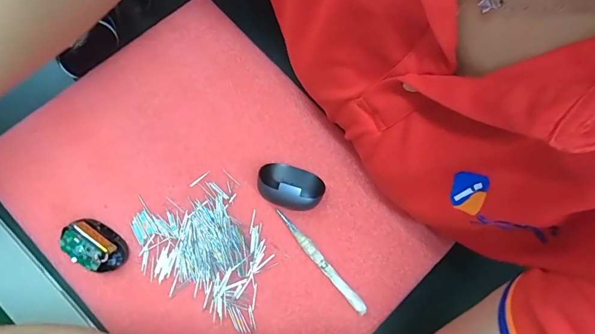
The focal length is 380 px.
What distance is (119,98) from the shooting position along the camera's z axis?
1.146ft

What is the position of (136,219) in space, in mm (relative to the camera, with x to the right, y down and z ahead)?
(-139, 45, 324)

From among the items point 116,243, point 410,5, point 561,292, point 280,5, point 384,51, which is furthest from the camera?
point 116,243

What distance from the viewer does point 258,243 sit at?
0.33m

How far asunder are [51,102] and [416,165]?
322 mm

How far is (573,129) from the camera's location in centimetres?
16.1

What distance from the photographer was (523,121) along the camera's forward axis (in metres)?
0.18

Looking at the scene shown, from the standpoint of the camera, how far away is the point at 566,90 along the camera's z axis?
16.8cm

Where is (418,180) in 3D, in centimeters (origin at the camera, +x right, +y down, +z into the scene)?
(8.1, 0.9, 25.6)

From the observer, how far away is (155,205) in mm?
329

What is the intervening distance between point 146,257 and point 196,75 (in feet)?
0.57

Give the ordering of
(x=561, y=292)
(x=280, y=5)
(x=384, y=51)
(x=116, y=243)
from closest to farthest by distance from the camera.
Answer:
(x=561, y=292), (x=384, y=51), (x=280, y=5), (x=116, y=243)

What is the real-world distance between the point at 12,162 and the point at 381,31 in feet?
1.05

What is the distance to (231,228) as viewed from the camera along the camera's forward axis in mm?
329

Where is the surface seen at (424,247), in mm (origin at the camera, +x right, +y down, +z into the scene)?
(114, 73, 344)

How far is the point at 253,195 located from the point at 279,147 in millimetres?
51

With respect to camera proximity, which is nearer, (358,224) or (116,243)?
(116,243)

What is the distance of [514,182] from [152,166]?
0.28m

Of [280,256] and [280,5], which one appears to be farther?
[280,256]

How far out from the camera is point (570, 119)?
163mm

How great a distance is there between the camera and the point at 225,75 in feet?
1.20

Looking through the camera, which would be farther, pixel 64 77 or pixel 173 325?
pixel 64 77

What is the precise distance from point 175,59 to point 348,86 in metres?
0.19
